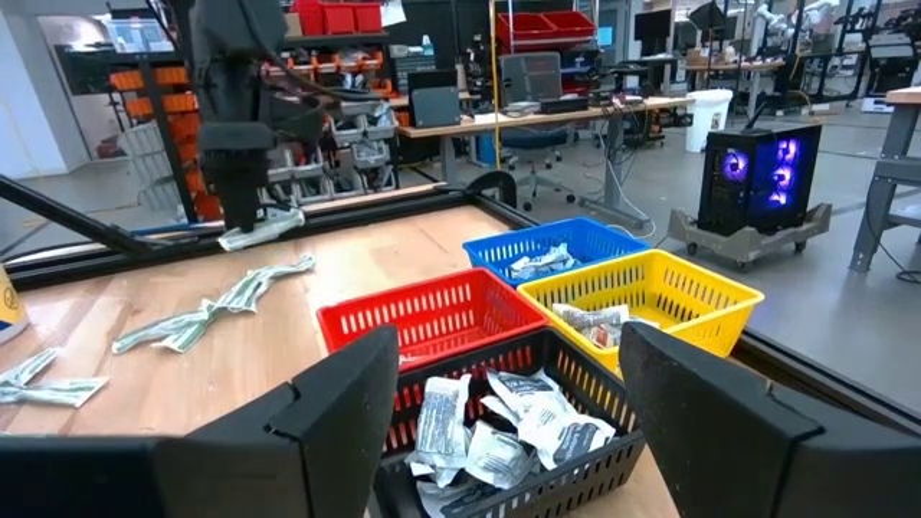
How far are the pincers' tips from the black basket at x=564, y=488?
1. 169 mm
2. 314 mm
1
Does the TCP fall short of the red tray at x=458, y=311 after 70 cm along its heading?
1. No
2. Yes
1
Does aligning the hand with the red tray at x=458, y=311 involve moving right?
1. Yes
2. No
2
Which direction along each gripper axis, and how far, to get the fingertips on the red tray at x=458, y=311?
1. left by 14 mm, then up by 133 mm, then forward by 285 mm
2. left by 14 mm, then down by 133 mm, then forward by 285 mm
2
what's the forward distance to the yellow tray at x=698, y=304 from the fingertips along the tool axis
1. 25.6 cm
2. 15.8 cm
1
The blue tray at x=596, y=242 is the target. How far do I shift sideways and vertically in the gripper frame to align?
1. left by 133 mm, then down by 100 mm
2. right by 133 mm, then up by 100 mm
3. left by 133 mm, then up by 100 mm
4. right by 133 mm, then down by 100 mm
4
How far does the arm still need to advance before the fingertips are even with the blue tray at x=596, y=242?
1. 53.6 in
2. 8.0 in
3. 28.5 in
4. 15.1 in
4
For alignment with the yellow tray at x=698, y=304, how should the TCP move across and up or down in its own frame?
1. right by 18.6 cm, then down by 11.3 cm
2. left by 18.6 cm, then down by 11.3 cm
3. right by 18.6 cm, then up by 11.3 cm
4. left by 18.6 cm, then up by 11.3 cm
1
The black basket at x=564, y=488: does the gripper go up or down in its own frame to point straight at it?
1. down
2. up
1
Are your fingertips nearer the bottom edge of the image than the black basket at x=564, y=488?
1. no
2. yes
1
